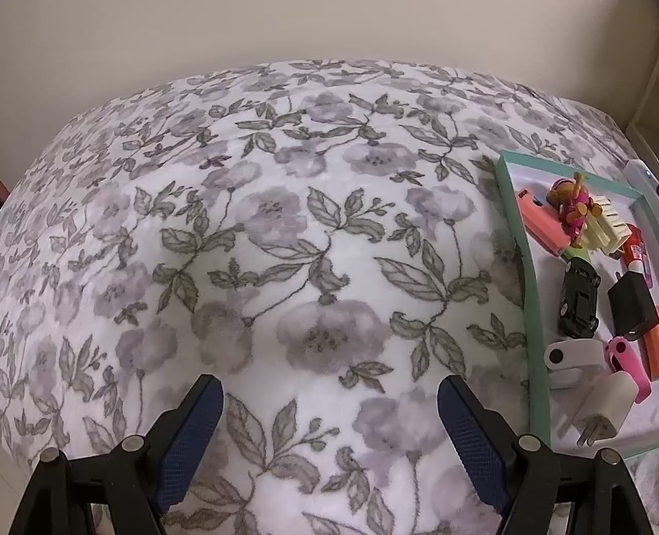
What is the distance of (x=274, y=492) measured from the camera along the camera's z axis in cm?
16.4

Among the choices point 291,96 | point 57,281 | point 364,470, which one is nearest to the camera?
point 364,470

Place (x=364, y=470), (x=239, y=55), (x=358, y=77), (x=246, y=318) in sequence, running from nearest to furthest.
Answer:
(x=364, y=470) < (x=246, y=318) < (x=358, y=77) < (x=239, y=55)

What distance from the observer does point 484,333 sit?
212mm

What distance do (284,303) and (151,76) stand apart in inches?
25.34

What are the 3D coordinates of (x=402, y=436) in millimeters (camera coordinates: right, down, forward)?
(48, 107, 180)

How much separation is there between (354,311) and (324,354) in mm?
39

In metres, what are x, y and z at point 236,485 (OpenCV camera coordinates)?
(-0.062, 0.142, 0.166)

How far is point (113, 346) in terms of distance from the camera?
225 mm

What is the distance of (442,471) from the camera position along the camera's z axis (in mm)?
163

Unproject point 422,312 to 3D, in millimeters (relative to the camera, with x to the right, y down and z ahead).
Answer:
(69, 32, 225)

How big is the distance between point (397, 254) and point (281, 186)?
0.133 m

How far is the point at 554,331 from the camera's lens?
20.3 centimetres

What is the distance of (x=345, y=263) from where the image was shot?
0.252m

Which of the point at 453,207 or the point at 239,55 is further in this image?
the point at 239,55

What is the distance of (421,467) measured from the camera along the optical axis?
0.546 feet

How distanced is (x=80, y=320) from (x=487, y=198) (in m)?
0.420

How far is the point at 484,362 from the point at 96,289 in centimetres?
35.5

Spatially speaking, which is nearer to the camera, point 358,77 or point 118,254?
point 118,254

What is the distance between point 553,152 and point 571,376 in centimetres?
29.8

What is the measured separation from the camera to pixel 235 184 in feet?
1.026

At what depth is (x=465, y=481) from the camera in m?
0.157
